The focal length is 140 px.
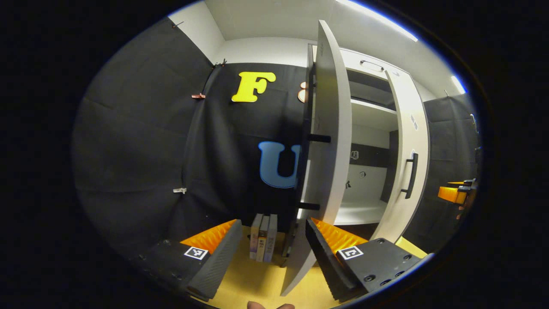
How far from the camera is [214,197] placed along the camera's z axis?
81.1 centimetres

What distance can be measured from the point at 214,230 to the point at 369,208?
614mm

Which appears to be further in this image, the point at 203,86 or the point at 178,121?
the point at 203,86

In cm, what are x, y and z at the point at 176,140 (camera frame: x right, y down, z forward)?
(-56.0, -10.2, 63.7)

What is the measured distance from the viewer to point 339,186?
0.130m

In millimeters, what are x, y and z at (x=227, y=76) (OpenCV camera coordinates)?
(-365, -703, 846)

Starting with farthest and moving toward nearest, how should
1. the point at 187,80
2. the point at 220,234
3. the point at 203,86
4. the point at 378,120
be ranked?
1. the point at 203,86
2. the point at 187,80
3. the point at 378,120
4. the point at 220,234

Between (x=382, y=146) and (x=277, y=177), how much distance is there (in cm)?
65.0

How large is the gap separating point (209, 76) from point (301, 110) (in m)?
0.751

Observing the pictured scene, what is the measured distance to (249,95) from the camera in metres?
0.846

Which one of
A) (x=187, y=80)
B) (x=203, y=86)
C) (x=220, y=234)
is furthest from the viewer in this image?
(x=203, y=86)

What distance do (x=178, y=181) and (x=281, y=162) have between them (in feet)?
2.148

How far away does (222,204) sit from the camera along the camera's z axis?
2.697ft

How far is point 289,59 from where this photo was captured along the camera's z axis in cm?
85.7

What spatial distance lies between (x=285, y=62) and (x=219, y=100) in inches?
25.09

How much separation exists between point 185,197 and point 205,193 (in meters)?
0.145

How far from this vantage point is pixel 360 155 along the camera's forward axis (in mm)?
592

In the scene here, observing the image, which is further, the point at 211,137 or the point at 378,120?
the point at 211,137

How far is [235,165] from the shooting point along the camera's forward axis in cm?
83.5

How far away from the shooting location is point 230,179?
0.830 m

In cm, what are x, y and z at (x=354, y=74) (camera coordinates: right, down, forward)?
(31.5, -36.5, 37.7)

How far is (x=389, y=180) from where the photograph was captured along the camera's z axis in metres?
0.506

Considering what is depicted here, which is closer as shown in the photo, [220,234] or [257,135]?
[220,234]
